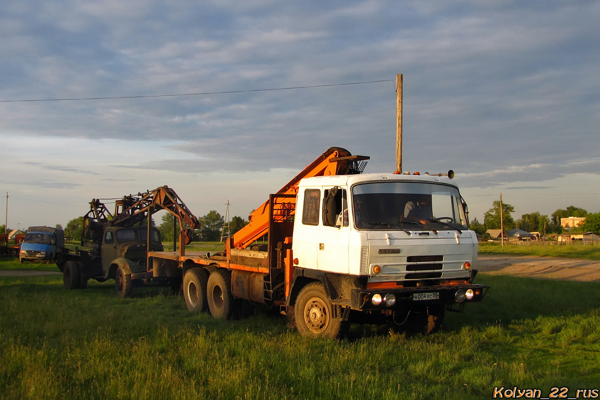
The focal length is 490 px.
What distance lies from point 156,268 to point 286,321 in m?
5.77

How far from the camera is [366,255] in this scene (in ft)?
23.2

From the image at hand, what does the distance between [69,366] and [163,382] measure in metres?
1.77

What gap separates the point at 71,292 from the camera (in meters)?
16.6

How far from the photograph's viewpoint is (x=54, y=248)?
3381 centimetres

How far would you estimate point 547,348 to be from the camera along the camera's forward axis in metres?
7.96

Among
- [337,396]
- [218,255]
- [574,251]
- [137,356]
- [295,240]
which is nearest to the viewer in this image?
[337,396]

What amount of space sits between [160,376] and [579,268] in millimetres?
26354

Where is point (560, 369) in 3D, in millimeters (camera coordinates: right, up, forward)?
(3603, -2339, 6723)

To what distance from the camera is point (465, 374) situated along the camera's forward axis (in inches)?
245

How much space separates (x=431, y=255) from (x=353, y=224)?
1.33 m

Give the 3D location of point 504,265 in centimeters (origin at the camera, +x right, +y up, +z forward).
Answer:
(1232, -392, 2927)

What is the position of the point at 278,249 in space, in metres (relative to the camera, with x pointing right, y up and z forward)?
(-0.41, -0.92, 9.12)

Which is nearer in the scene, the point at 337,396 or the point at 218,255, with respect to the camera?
the point at 337,396

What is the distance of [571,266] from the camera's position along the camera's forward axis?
27422 millimetres

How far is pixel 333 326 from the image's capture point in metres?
7.61

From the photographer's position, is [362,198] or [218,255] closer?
[362,198]

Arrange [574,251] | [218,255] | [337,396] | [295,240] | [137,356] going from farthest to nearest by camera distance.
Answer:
[574,251], [218,255], [295,240], [137,356], [337,396]

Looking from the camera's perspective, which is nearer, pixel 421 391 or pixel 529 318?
pixel 421 391

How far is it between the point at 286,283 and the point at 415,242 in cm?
258

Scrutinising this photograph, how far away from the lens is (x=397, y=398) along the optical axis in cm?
515

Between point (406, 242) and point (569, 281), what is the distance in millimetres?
14712

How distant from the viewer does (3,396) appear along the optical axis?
17.6 feet
